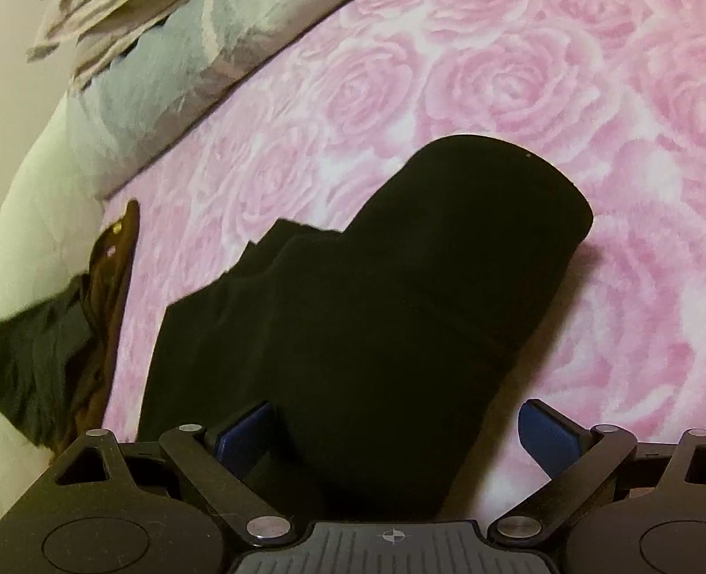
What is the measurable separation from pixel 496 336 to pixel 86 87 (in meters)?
0.940

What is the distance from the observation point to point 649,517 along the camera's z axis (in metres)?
0.049

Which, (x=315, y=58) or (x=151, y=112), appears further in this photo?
(x=151, y=112)

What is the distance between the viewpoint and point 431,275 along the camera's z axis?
5.97 inches

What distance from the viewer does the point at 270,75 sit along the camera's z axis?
0.484 metres

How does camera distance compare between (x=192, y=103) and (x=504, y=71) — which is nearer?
(x=504, y=71)

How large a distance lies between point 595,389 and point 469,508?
6.9 centimetres

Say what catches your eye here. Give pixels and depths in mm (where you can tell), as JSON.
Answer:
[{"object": "grey-green quilt", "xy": [166, 61], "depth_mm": 558}, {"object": "cream cushion", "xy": [7, 227]}]

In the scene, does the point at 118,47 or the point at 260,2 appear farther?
the point at 118,47

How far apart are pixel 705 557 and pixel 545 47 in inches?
10.17

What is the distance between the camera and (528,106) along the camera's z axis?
0.207 meters

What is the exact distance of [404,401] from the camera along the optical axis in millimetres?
135

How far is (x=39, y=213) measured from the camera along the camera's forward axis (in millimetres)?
785

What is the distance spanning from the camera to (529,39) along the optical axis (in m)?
0.221

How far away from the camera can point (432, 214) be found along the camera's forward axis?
0.159 metres

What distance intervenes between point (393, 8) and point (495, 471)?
15.16 inches

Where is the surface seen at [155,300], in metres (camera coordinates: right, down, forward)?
(-0.245, 0.014, 0.501)

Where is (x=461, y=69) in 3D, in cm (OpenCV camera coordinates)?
(6.8, -14.3, 25.4)
